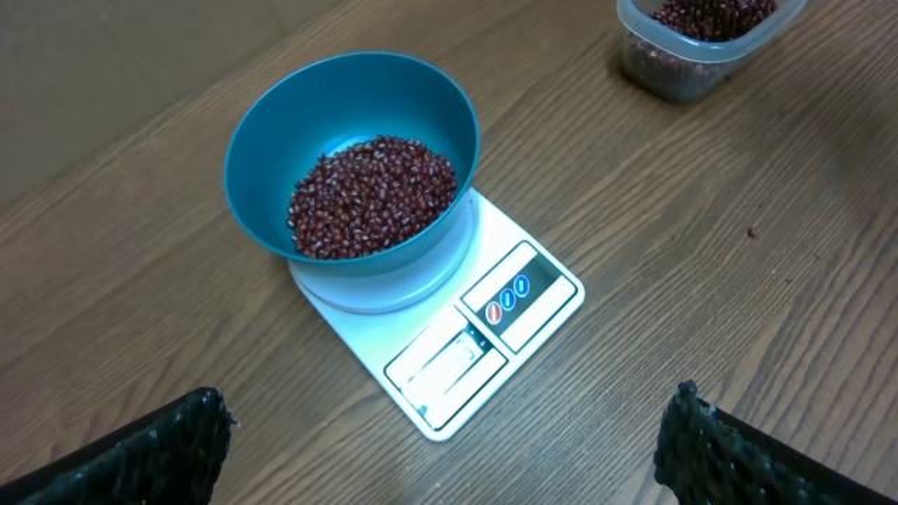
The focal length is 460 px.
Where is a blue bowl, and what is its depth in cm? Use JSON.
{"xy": [362, 96], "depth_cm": 35.2}
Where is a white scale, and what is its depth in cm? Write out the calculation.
Pixel: (444, 321)
Opposite edges: (360, 360), (505, 215)
Apparent size = √((505 − 360)² + (360 − 215)²) = 205 px
True size ≈ 15.1 cm
Distance from the camera = focal length × true size ÷ apparent size = 460 × 15.1 ÷ 205 = 33.9 cm
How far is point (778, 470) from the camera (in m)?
0.064
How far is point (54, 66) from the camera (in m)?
0.393
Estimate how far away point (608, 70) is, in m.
0.441
